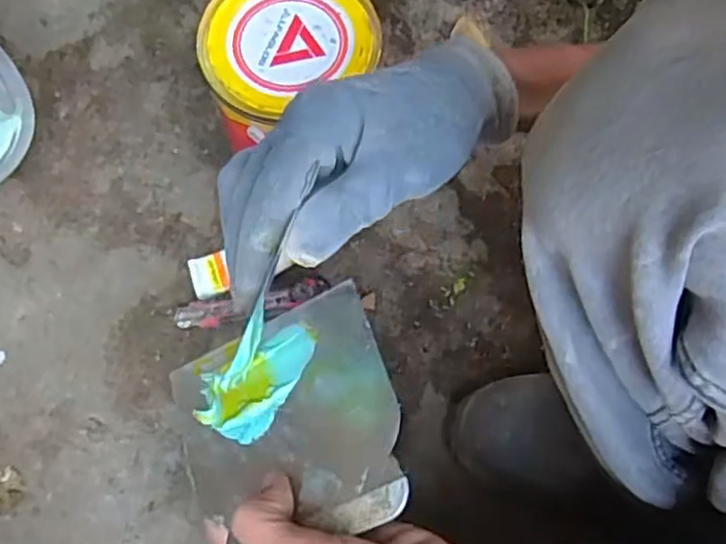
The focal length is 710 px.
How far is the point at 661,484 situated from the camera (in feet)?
1.424

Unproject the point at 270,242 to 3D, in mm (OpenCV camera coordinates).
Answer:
(-41, -13, 316)

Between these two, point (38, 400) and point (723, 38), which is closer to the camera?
point (723, 38)

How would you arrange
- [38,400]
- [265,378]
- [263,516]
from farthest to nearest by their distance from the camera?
1. [38,400]
2. [265,378]
3. [263,516]

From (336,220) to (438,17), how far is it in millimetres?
515

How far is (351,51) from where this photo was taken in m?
0.589

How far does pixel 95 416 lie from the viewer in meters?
0.656

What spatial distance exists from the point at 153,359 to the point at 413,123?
425 millimetres

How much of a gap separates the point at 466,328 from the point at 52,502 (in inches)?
16.18

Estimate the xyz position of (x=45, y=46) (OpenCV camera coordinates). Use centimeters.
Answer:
(-33.8, -24.0, 76.3)

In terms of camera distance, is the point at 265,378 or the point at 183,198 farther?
the point at 183,198

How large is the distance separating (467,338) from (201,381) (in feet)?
1.116

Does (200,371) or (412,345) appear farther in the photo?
(412,345)

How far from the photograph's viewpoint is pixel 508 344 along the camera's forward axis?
0.669 meters

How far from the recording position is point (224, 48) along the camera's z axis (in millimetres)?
586

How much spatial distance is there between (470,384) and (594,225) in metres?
0.437

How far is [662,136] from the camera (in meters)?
0.210

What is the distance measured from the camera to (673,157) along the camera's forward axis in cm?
20.7

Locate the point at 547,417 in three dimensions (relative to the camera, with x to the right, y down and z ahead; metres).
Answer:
(0.156, 0.123, 0.596)

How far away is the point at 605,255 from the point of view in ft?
0.822

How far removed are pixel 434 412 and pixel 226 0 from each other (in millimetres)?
402

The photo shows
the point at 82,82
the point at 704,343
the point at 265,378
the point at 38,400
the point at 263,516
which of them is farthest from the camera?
the point at 82,82

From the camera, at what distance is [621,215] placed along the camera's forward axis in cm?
22.8
